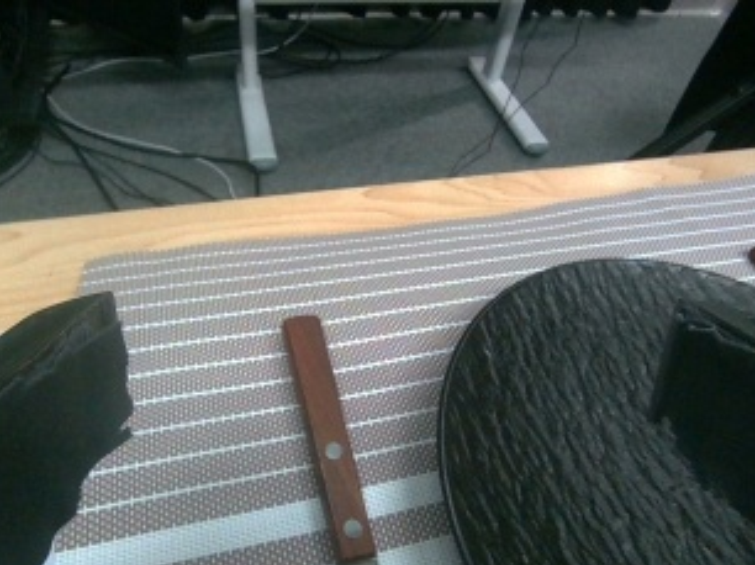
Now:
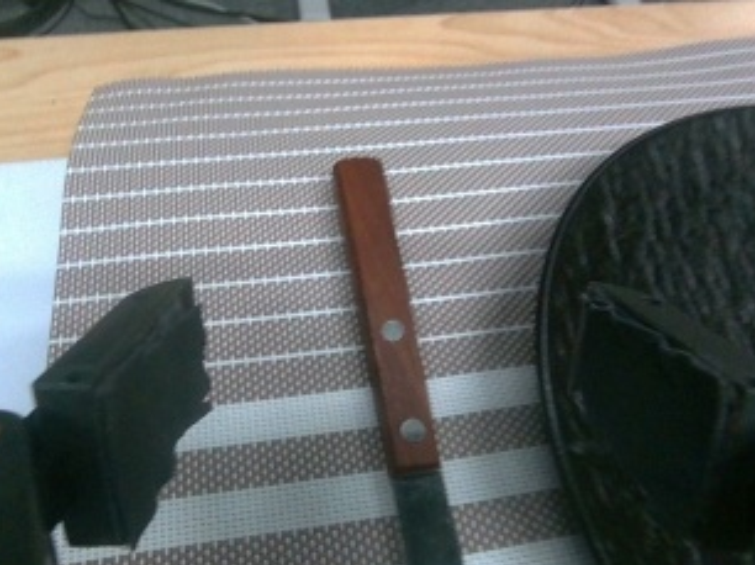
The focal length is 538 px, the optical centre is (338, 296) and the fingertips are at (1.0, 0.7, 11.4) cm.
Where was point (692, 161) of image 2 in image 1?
[547, 304]
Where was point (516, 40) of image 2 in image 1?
[422, 205]
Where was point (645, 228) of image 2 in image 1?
[516, 357]
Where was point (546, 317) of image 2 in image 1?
[443, 431]
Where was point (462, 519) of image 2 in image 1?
out of view
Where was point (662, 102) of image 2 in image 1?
[531, 253]
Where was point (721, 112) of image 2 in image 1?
[564, 265]
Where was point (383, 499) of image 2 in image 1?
out of view
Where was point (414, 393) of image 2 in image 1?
[352, 499]
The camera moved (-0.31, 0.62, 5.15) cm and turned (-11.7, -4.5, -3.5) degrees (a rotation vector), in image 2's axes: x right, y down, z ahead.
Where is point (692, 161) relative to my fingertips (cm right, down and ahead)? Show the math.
Same point in image 1: (547, 304)
Lens distortion: small
Without the rotation = (547, 304) rotated by (11.7, 4.5, 3.5) degrees = (604, 206)
Disparity in x = 604 - 692 = -88 px
Pixels from centre = 604 - 338 = 266 px
Depth = (focal length · move right - pixels from centre · move ahead) / disparity = (538 · (-0.31) - 266 · 5.15) / (-88) = (-166.78 - 1369.9) / (-88) = -1536.68 / (-88) = 17.5 cm
Right of the camera = (x - centre x) · depth / focal length = (692 - 338) · 17.5 / 538 = 11.5 cm
Down from the camera = (y - centre y) · depth / focal length = (161 - 296) · 17.5 / 538 = -4.4 cm
From the fingertips = (right, down, depth) - fingertips = (11.5, -4.4, 17.5) - (1.0, 0.7, 11.4) = (10.5, -5.1, 6.1) cm
Between the fingers? no
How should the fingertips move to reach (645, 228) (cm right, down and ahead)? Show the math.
Same point in image 1: (516, 357)
Lens distortion: small
Without the rotation = (516, 357) rotated by (11.7, 4.5, 3.5) degrees = (563, 259)
Disparity in x = 563 - 645 = -82 px
Pixels from centre = 563 - 338 = 225 px
Depth = (focal length · move right - pixels from centre · move ahead) / disparity = (538 · (-0.31) - 225 · 5.15) / (-82) = (-166.78 - 1158.75) / (-82) = -1325.53 / (-82) = 16.2 cm
Right of the camera = (x - centre x) · depth / focal length = (645 - 338) · 16.2 / 538 = 9.2 cm
Down from the camera = (y - centre y) · depth / focal length = (228 - 296) · 16.2 / 538 = -2.0 cm
From the fingertips = (right, down, depth) - fingertips = (9.2, -2.0, 16.2) - (1.0, 0.7, 11.4) = (8.2, -2.7, 4.8) cm
Between the fingers? no
